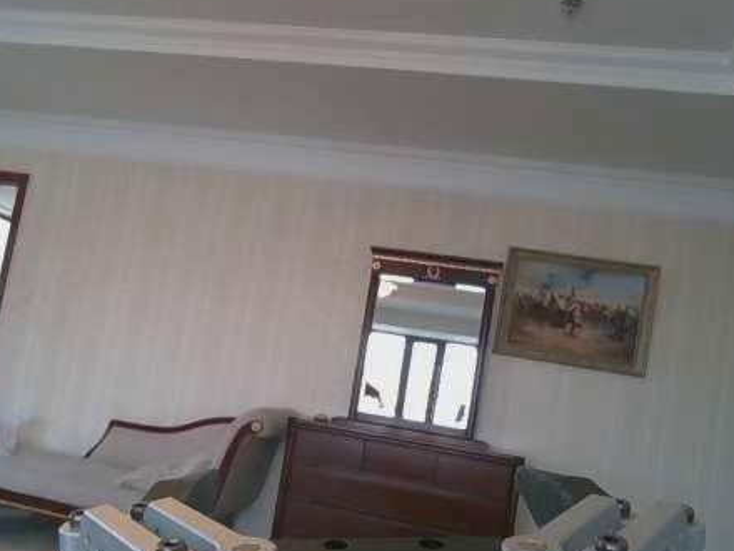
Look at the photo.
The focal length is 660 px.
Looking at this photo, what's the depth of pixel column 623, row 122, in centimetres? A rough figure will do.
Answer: Depth: 318 cm.
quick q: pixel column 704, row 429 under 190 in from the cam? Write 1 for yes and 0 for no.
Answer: 1
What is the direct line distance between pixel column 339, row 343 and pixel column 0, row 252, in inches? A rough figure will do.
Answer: Close to 98 in.
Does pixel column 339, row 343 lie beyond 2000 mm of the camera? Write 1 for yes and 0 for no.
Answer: 1
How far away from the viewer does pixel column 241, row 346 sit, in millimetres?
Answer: 3818 mm.
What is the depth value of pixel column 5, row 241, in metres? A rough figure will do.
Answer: 4.14 m.
